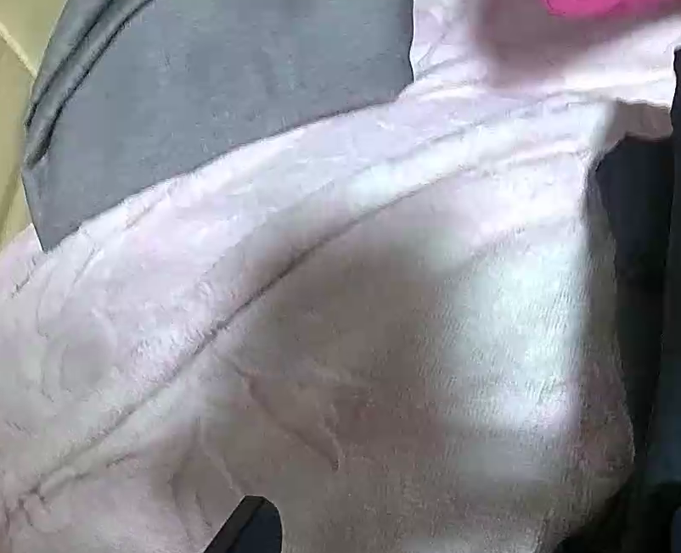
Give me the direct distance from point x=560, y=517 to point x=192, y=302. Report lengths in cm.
Roughly 16.6 cm

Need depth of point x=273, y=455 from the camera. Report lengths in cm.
Roughly 17.3 cm

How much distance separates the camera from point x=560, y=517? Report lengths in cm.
Roughly 13.2 cm

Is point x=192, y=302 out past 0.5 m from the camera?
No

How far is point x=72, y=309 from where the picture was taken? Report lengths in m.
Roughly 0.249 m

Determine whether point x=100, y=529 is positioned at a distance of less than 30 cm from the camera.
Yes

